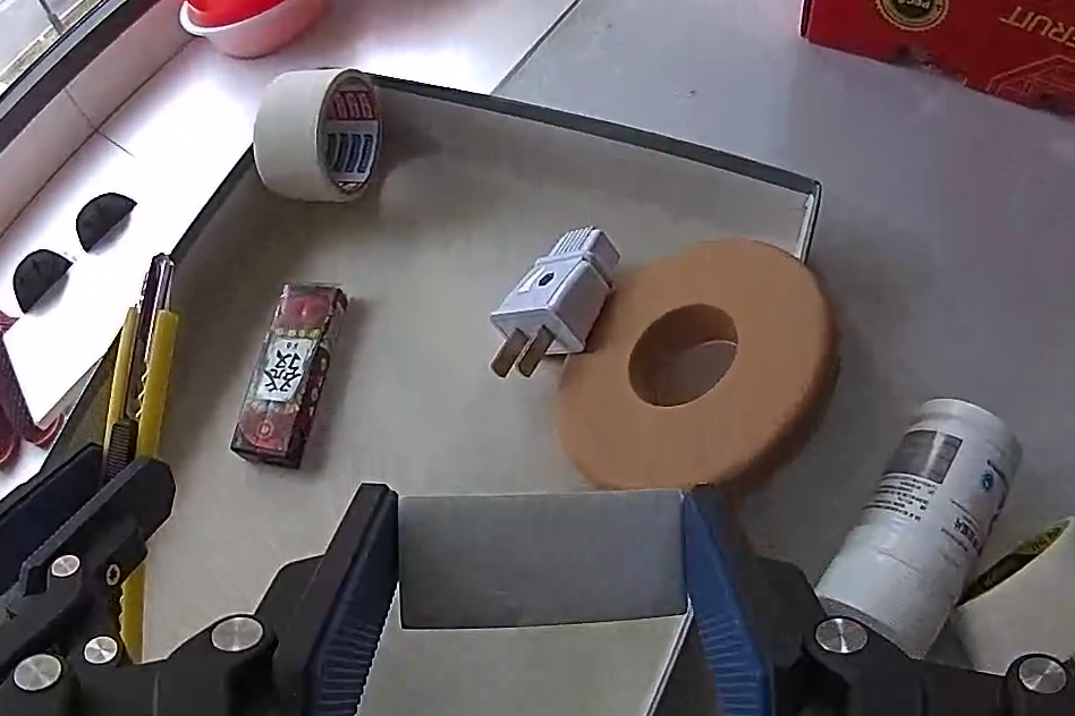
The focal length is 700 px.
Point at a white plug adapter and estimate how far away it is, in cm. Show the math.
Location: (555, 301)
Opposite edges: (500, 374), (613, 244)
Size in the image = sqrt((613 - 500)^2 + (374 - 244)^2) = 172 px
Real size ≈ 5.4 cm
Distance from the camera = focal length * real size / size in the image = 700 * 5.4 / 172 = 22.0 cm
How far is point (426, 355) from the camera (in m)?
0.233
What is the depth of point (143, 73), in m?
1.239
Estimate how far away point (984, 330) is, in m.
0.221
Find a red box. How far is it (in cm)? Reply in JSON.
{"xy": [1057, 35], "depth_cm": 23.0}
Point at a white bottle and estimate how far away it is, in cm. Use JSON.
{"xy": [927, 522], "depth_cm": 15.7}
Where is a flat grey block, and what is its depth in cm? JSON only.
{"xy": [541, 559], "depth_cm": 11.8}
